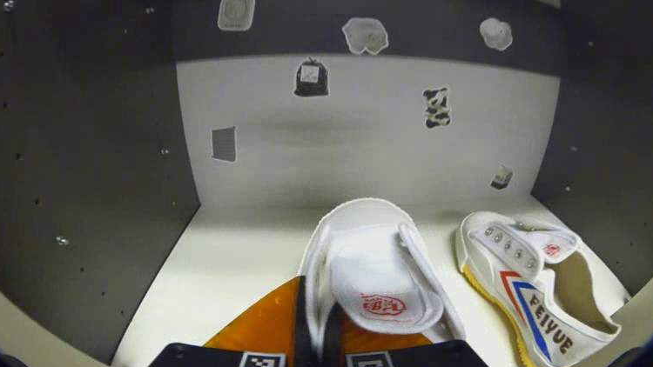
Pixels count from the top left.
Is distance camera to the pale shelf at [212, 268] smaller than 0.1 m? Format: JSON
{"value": false}
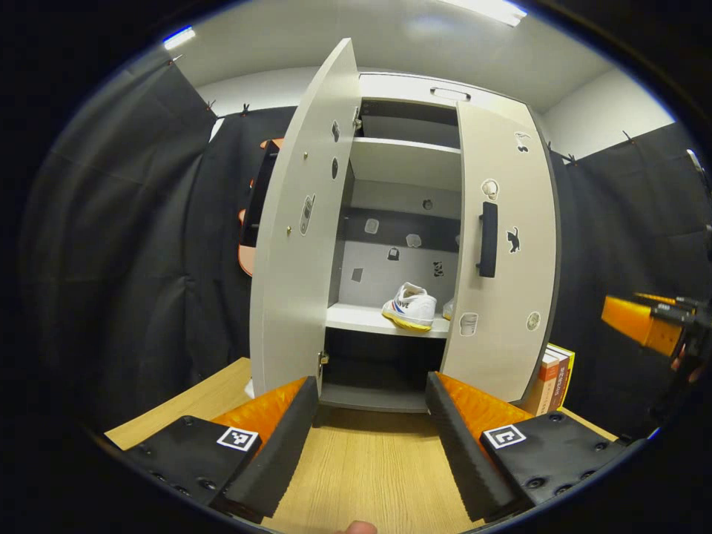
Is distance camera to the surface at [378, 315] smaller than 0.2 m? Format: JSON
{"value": false}
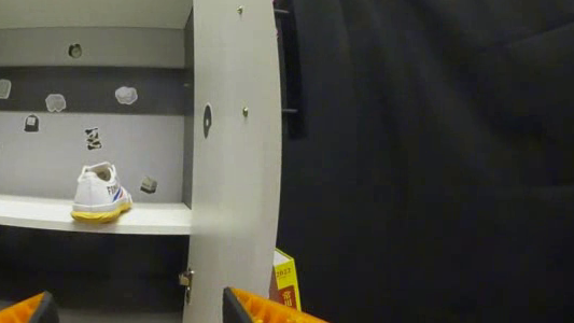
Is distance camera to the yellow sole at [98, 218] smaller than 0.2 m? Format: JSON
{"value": false}
